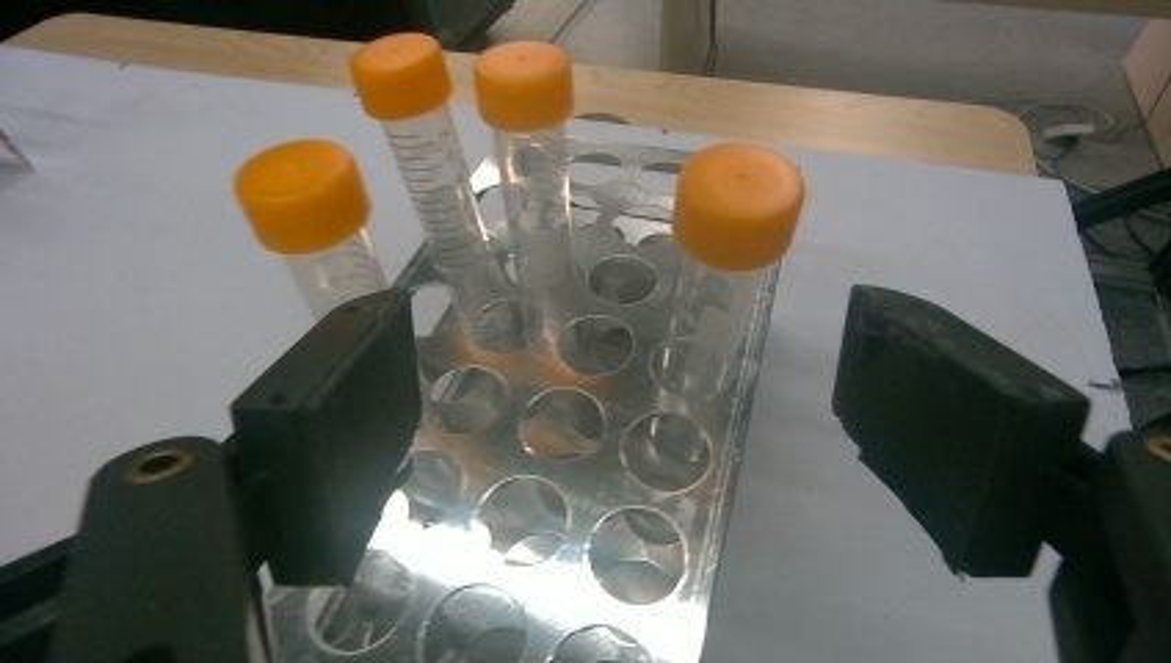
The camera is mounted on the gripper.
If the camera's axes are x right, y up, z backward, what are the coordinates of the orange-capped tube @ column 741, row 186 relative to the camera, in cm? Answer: 2.6, 2.4, -9.8
